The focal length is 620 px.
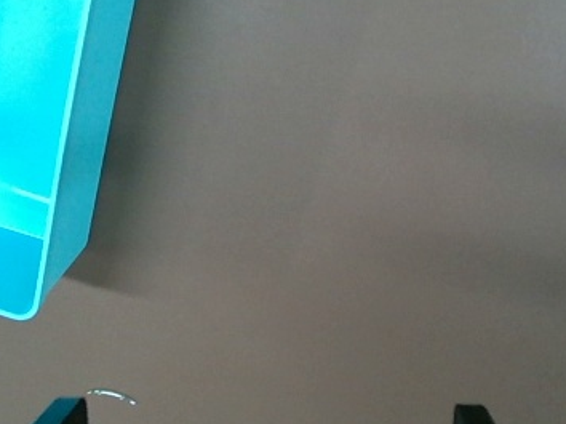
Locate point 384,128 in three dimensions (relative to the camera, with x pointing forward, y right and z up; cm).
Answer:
(45.2, 7.5, 6.1)

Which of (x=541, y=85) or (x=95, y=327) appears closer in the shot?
(x=541, y=85)

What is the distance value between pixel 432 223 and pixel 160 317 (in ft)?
0.78

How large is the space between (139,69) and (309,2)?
0.13m

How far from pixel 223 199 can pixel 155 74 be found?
0.11m

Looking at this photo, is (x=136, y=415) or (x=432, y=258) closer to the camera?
(x=432, y=258)

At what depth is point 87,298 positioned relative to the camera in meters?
0.53

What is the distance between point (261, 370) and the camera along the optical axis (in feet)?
1.73

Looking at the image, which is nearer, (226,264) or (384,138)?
(384,138)

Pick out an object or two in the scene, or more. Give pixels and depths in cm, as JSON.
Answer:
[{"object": "turquoise bin", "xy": [91, 85], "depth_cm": 40.9}]

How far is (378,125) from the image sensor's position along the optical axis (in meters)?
0.45

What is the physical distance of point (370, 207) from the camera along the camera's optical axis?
472 mm

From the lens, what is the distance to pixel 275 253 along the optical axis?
49.3cm

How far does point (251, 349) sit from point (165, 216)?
0.435 ft

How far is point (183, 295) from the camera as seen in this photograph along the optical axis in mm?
514

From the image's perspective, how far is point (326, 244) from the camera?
48.5 cm

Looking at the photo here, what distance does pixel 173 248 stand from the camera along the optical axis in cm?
50.2

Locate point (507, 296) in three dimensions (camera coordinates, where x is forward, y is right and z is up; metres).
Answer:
(0.482, 0.177, -0.067)
